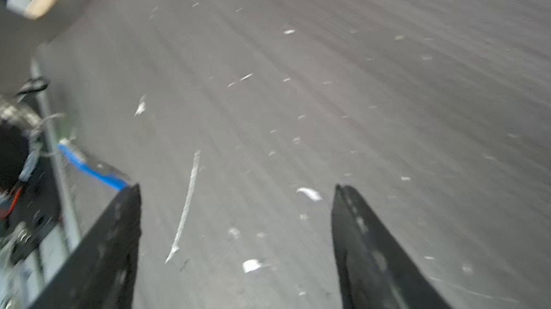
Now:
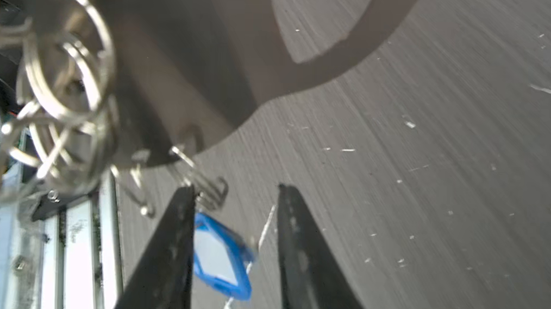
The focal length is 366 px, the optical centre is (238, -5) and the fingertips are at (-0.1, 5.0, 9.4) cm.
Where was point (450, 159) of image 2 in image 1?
[320, 41]
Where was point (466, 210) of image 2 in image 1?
[337, 74]
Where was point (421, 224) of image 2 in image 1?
[307, 102]
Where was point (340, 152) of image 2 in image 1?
[240, 81]
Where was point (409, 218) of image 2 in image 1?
[297, 103]
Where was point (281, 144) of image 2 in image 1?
[196, 100]
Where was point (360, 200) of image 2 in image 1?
[260, 110]
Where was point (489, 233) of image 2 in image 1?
[356, 82]
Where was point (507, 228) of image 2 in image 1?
[368, 71]
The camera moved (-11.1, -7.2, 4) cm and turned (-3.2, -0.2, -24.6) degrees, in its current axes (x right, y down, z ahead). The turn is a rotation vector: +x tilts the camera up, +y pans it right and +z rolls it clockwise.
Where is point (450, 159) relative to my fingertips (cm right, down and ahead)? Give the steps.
Same point in image 1: (320, 41)
Lens distortion: small
Corrected for the turn = (320, 41) rotated by (3.2, 0.2, 24.6) degrees = (299, 51)
Shift in x = 299 - 450 = -151 px
Pixels from centre = 299 - 238 = 61 px
Depth = (focal length × move right - pixels from centre × move ahead) / shift = (366 × (-11.1) - 61 × 4) / (-151) = (-4062.6 - 244) / (-151) = -4306.6 / (-151) = 28.5 cm
Right of the camera ≈ 16.7 cm
Down from the camera ≈ 12.0 cm
From the fingertips = (right, down, depth) - fingertips = (16.7, 12.0, 28.5) - (-0.1, 5.0, 9.4) = (16.8, 7.0, 19.1) cm
If I closed now, would that point be between the fingertips? no
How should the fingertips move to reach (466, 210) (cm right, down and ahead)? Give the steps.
Same point in image 1: (337, 74)
Lens distortion: small
Corrected for the turn = (337, 74) rotated by (3.2, 0.2, 24.6) degrees = (300, 87)
Shift in x = 300 - 466 = -166 px
Pixels from centre = 300 - 238 = 62 px
Depth = (focal length × move right - pixels from centre × move ahead) / shift = (366 × (-11.1) - 62 × 4) / (-166) = (-4062.6 - 248) / (-166) = -4310.6 / (-166) = 26.0 cm
Right of the camera ≈ 16.4 cm
Down from the camera ≈ 14.4 cm
From the fingertips = (right, down, depth) - fingertips = (16.4, 14.4, 26.0) - (-0.1, 5.0, 9.4) = (16.5, 9.4, 16.6) cm
If I closed now, would that point be between the fingertips? no
